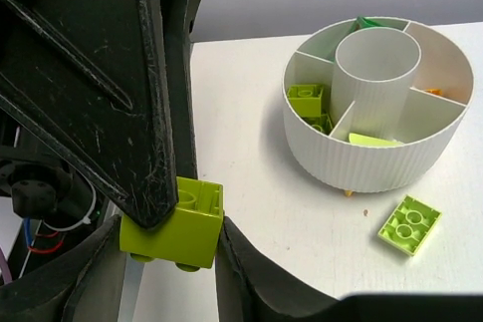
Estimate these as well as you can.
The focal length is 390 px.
Query: Relative to where the hand is now, is the lime-green brick at (305, 97) left or right? Reply in plain English.
Result: The lime-green brick at (305, 97)? right.
Query: Quick sanity check: is the lime green lego at (411, 221) closer than 0.2 meters to the end effector tips?
Result: no
Query: Along the tool's pointing axis, how far past the tip is the lime-green brick at (305, 97)? Reply in plain English.
Result: 0.206 meters forward.
